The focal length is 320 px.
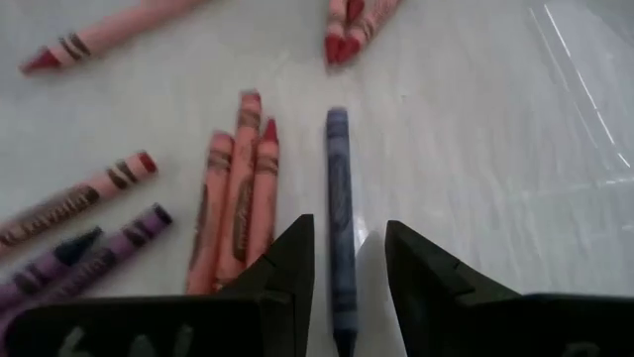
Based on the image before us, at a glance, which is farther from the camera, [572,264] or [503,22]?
[503,22]

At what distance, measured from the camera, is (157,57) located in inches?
5.26

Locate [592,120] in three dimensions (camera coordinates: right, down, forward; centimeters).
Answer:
(12.8, -2.8, 15.0)

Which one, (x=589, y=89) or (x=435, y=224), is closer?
(x=435, y=224)

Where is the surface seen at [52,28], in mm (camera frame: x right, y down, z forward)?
(-112, -63, 132)

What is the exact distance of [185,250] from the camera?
4.35 inches

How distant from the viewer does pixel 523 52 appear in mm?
159

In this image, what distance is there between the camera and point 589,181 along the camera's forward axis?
0.139 metres

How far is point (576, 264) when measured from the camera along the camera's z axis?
0.415 ft

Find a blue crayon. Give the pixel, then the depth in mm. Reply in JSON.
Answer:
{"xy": [338, 218], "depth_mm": 118}

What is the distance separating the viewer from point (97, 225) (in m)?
0.110

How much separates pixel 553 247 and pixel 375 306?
78 mm

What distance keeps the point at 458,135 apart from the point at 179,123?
116 millimetres

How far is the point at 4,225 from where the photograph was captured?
103 mm

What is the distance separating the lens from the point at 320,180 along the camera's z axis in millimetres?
125

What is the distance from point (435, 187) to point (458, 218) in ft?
0.049
